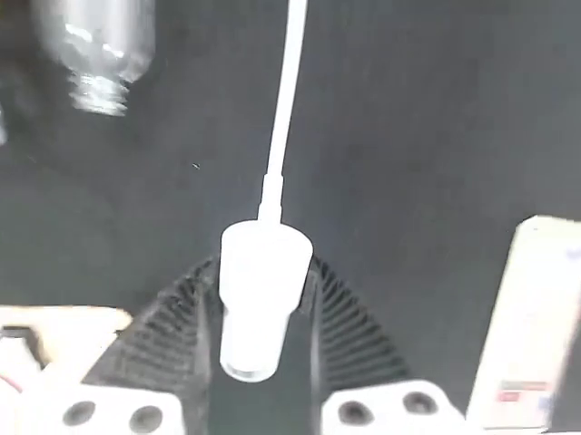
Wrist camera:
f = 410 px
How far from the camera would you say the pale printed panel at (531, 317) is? Estimated at 11.6 inches.
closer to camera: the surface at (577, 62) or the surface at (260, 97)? The surface at (260, 97) sits closer.
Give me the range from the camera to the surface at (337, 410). Roughly 2.9 inches.
